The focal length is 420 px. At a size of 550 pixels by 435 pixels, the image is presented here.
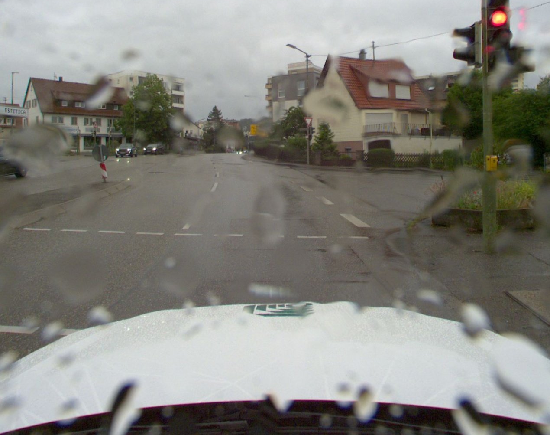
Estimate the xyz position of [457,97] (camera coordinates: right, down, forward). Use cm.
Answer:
(1743, -1125, 3875)

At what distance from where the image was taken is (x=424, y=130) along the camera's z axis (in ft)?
101

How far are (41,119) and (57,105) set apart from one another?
3.78 meters

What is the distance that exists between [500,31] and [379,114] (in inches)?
1124

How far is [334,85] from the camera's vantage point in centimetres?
3446

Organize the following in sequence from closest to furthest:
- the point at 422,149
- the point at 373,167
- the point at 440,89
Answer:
the point at 373,167
the point at 422,149
the point at 440,89

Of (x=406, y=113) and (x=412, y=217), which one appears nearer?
(x=412, y=217)

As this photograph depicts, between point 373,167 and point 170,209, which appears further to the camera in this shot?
point 373,167

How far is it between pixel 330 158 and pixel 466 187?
2379 centimetres

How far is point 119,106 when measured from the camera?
76726 mm

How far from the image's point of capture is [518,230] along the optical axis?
6.69 metres

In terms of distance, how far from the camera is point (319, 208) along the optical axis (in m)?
10.2

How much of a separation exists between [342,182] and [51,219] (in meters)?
10.8

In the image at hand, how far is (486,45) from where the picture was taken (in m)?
5.09

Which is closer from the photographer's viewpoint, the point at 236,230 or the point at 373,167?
the point at 236,230

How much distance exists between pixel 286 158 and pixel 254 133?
92.7ft

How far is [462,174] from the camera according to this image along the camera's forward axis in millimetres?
8129

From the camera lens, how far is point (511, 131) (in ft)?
94.3

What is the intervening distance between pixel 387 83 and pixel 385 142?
6278 millimetres

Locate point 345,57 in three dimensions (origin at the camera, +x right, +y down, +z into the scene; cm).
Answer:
(611, -1356, 3464)

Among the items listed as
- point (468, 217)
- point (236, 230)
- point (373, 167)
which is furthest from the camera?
point (373, 167)

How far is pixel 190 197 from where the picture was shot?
12079 millimetres

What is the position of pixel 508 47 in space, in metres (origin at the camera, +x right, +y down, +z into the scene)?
(2.91, -2.08, 4.98)
